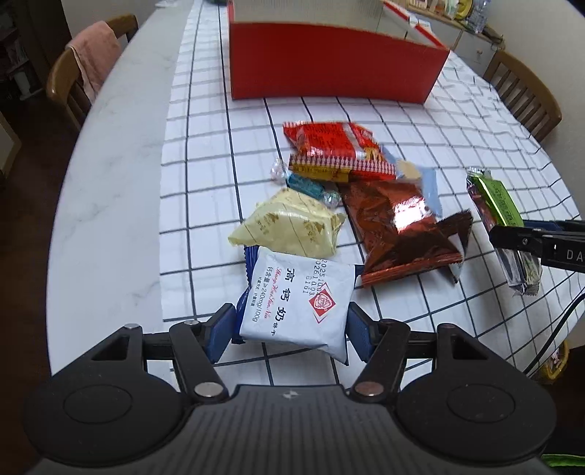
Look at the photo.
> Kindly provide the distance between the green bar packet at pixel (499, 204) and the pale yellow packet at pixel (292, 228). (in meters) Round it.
Estimated: 0.18 meters.
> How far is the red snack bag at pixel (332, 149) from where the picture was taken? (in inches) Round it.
Maybe 9 inches.
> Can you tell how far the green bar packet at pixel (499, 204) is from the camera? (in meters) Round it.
Roughly 0.18 meters.
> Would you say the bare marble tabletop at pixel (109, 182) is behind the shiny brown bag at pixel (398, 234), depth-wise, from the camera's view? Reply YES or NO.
YES.
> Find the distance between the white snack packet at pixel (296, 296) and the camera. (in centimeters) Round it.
I'd say 14 centimeters.
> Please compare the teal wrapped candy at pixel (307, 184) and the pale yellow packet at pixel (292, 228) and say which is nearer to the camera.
The closer one is the pale yellow packet.
